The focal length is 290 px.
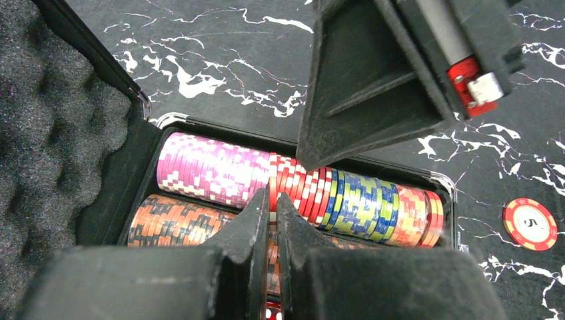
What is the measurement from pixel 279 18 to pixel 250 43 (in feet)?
0.139

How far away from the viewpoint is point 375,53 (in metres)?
0.113

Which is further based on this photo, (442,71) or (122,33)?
(122,33)

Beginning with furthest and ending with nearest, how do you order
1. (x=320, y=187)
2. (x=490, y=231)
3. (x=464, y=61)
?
(x=490, y=231) → (x=320, y=187) → (x=464, y=61)

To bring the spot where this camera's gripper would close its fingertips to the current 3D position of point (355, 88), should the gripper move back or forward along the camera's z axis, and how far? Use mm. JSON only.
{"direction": "back", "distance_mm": 26}

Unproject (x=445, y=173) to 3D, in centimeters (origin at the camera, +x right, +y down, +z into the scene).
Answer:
(13.7, 0.8, 23.3)

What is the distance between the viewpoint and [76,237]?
15.6 centimetres

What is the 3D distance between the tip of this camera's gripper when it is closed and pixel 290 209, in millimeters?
35

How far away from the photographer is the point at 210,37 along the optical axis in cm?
26.5

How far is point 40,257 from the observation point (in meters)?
0.142

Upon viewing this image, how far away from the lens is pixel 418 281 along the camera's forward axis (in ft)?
0.102

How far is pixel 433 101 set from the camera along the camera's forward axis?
101 mm

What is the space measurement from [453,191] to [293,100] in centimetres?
13.8

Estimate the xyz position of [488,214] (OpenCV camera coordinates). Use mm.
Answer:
(165, 40, 222)

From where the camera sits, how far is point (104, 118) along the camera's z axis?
0.167m

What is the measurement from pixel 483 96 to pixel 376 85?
38 mm

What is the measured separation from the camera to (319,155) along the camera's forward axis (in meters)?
0.151

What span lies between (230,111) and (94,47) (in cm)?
11.2

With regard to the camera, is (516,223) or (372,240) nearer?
(372,240)

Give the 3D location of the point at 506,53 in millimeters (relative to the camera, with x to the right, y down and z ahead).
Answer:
(66, -32, 82)

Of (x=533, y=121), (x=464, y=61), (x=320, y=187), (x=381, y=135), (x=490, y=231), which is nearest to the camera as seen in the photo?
(x=464, y=61)

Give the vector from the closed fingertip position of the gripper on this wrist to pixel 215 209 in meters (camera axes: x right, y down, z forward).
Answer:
(-0.036, 0.011, 0.027)

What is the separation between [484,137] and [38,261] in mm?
325

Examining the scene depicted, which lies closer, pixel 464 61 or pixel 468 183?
pixel 464 61

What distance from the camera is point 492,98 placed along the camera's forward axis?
0.088 m

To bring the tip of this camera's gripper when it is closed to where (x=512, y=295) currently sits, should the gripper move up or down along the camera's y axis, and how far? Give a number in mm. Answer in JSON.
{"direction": "down", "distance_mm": 76}

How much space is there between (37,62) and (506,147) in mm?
327
